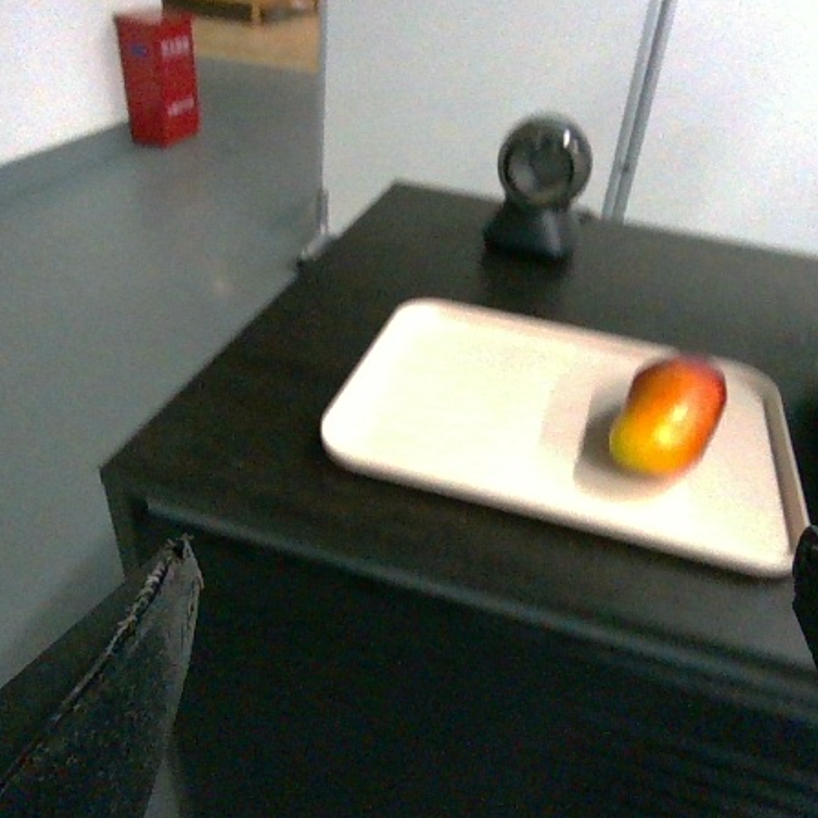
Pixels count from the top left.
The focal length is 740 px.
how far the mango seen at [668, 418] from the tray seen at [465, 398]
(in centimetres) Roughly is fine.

15

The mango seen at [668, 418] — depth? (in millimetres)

450

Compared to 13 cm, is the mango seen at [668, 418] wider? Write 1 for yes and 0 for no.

0

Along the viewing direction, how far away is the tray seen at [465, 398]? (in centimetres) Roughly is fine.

53

